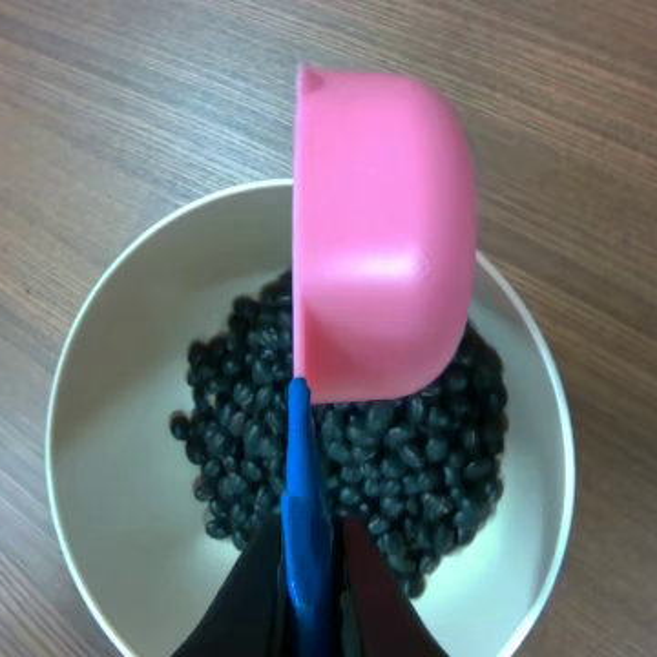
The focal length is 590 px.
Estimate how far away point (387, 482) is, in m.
0.21
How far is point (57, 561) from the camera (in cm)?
32.3
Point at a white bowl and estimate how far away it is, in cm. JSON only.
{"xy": [148, 564], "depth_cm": 21.7}
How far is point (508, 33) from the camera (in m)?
0.27
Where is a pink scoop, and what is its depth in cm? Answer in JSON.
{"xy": [384, 172], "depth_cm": 11.9}
